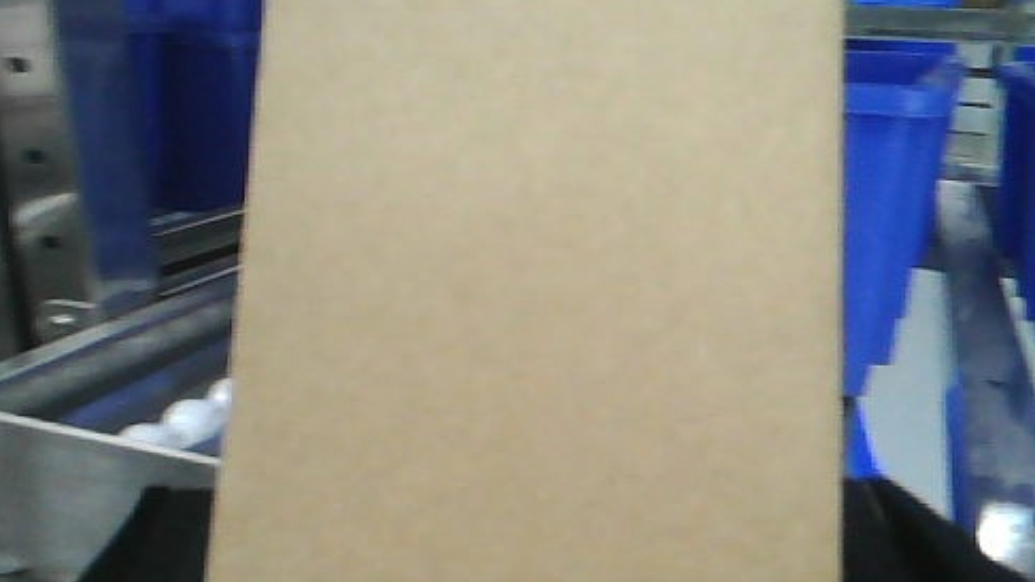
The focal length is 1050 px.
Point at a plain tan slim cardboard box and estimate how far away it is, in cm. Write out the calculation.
Position in the image: (526, 566)
Opposite edges: (243, 298), (836, 300)
Apparent size = √((836 − 243)² + (300 − 298)²) = 593 px
Physical size ≈ 4.9 cm
Depth = focal length × physical size / apparent size = 1050 × 4.9 / 593 = 8.7 cm
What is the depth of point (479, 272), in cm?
8.7
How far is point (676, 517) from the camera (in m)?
0.09
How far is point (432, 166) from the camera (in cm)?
8.8
